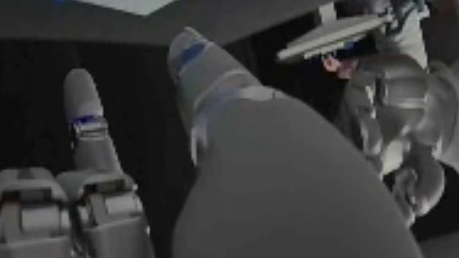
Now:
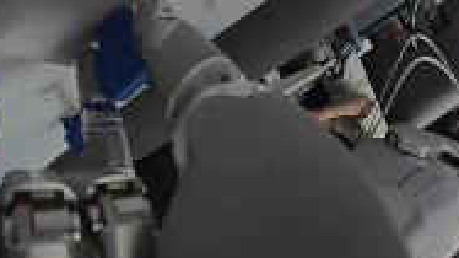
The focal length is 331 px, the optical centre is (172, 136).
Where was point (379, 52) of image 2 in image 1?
[435, 22]
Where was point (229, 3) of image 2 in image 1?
out of view
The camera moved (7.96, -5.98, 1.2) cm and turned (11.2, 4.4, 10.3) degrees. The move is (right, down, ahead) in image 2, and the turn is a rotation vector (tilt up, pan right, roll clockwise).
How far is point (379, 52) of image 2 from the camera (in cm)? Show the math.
In image 1: (435, 22)
Lens distortion: too large to triangulate
Depth by eye ~ 121.0 cm
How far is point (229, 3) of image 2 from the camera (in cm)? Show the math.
In image 1: out of view, so can't triangulate
Depth by eye ~ 18.6 cm
